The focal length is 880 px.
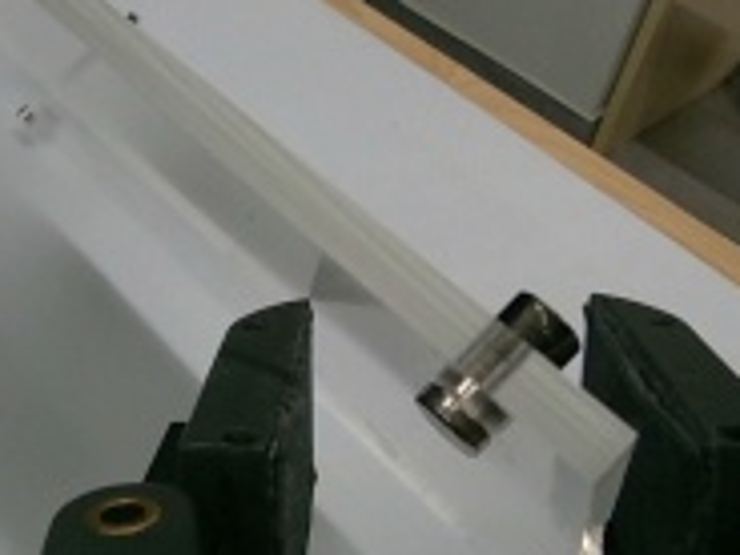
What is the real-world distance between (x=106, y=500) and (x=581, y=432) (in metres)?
0.048

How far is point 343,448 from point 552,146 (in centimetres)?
27.1

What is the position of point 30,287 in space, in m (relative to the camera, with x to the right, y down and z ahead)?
(-0.132, 0.004, 0.339)

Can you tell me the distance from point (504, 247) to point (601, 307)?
30.6 cm

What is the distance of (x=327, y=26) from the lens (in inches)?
21.00

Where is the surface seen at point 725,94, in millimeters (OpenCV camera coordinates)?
(792, -405, 1950)

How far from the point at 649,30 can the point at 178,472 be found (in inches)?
60.92

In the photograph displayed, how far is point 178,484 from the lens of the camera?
73mm

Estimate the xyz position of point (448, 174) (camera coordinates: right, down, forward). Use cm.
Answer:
(4.0, -5.1, 44.4)

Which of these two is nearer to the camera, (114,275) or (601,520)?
(601,520)

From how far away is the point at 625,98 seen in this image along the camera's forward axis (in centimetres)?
156.0

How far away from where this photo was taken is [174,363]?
32.5 centimetres

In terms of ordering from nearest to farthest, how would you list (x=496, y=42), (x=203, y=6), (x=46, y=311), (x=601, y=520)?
(x=601, y=520) → (x=46, y=311) → (x=203, y=6) → (x=496, y=42)

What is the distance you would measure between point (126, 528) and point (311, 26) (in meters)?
0.494

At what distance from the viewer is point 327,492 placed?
0.295 m

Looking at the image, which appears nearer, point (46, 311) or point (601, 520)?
point (601, 520)

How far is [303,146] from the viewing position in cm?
43.9

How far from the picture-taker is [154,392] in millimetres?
314

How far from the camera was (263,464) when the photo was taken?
73mm

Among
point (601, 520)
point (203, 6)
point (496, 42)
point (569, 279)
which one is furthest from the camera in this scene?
point (496, 42)

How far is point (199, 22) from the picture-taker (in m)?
0.510

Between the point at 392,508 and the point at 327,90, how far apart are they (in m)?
0.260
